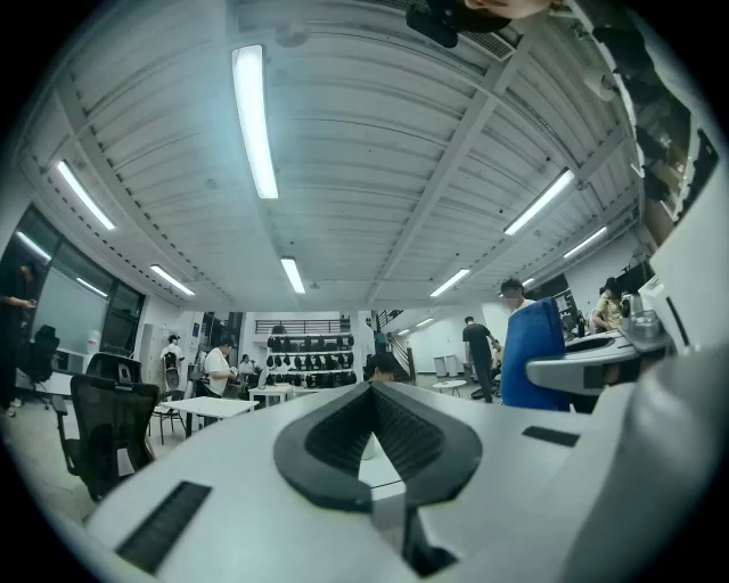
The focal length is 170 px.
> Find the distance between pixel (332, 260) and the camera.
That's 2.898 m.
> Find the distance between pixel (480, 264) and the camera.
That's 3.135 m.
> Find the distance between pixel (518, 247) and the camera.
That's 2.670 m.
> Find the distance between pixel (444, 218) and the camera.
That's 2.143 m.
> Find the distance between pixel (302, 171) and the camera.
That's 1.414 m.
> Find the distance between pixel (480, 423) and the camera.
That's 0.061 m.
